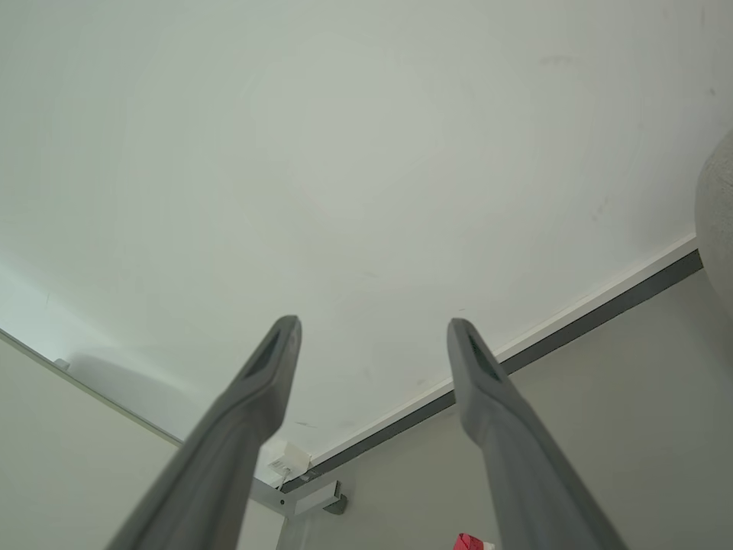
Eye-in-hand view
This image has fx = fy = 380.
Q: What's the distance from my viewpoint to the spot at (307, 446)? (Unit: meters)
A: approximately 1.027 m
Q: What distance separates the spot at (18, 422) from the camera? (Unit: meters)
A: approximately 0.677 m
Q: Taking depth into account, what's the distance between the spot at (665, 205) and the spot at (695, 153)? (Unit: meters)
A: approximately 0.083 m
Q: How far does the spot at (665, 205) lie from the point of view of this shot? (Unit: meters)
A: approximately 0.572 m
